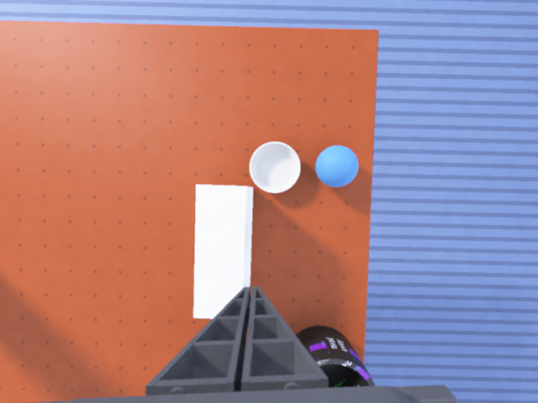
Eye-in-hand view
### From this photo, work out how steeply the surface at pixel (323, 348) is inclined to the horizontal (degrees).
88

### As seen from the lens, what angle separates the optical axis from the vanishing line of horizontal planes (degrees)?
87

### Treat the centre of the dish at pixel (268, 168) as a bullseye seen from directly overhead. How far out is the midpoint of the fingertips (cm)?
9.6

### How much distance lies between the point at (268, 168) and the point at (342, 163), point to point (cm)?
8.1

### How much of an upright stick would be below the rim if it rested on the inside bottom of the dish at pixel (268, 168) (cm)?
1.5

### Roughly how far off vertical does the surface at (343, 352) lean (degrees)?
2

